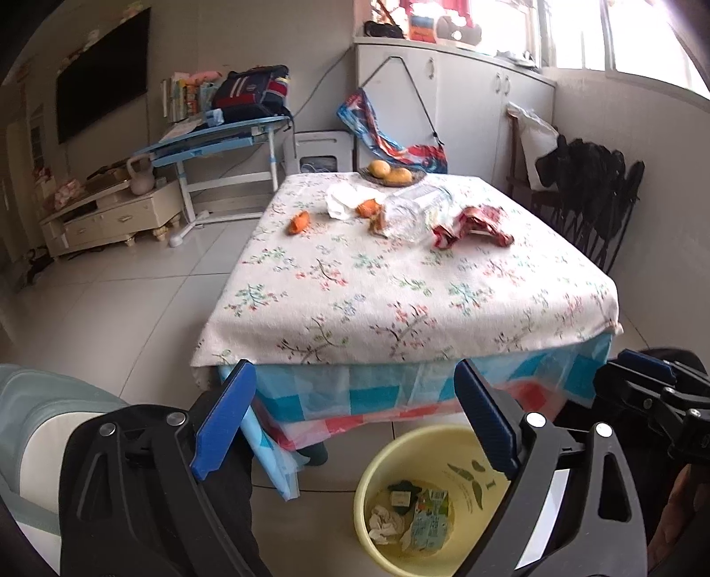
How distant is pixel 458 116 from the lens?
116.9 cm

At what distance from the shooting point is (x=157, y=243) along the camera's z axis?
52.95 inches

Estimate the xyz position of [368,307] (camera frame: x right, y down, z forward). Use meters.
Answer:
(0.014, 0.016, 0.232)

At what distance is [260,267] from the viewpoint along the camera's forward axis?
0.286 metres

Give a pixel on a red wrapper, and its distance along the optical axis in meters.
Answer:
(471, 224), 0.286 meters

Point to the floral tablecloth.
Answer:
(400, 284)

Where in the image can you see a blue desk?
(213,138)

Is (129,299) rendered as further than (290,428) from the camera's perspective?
Yes

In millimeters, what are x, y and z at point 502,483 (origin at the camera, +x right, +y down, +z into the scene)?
(210, 273, 267)

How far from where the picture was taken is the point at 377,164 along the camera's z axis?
57.4cm

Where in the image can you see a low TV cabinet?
[111,213]

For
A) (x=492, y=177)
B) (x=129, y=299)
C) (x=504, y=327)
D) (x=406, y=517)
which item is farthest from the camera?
(x=492, y=177)

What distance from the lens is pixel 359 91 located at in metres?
1.085

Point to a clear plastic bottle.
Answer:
(413, 213)

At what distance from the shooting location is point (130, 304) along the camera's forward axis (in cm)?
89.5

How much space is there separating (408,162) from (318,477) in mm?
1358

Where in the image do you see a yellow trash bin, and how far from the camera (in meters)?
(462, 444), 0.315 meters

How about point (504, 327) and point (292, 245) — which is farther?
point (292, 245)

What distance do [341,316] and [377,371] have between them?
76mm

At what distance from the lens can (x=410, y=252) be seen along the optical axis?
31.9 cm

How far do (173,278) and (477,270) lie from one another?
1213 mm

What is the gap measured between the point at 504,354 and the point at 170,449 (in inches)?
12.36

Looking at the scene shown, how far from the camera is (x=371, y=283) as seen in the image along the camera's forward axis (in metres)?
0.260
